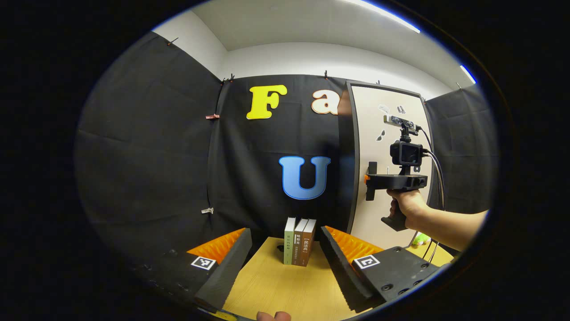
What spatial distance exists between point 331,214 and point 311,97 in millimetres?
918

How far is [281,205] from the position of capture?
0.898m

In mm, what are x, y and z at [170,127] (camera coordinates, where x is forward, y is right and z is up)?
(501, -542, 191)

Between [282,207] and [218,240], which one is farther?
[282,207]

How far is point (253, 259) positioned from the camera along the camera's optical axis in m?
0.580

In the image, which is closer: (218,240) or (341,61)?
(218,240)

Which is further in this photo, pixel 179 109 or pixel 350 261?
pixel 179 109

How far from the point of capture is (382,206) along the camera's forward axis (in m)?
0.412

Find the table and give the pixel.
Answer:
(285, 290)

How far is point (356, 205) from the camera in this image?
1.435ft

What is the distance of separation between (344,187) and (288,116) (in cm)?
61.4

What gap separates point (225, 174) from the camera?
0.871 metres

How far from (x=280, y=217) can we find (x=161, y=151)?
32.59 inches

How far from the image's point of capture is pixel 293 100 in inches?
35.18

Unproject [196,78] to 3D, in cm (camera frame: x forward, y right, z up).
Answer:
(59.8, -53.3, 58.7)

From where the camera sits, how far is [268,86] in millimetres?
895

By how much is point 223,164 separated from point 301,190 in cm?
53.8

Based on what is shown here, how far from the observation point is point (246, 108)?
898 millimetres
